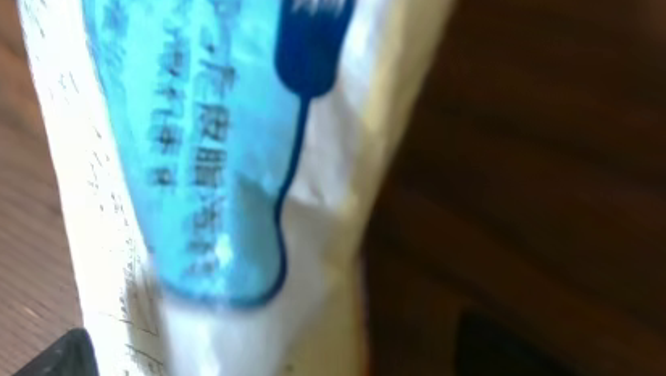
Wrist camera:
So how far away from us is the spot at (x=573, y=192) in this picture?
Roughly 117 mm.

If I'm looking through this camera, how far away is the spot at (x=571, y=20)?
Roughly 112 mm.

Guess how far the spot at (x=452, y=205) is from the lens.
Roughly 122 mm.

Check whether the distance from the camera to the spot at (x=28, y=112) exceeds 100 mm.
Yes.

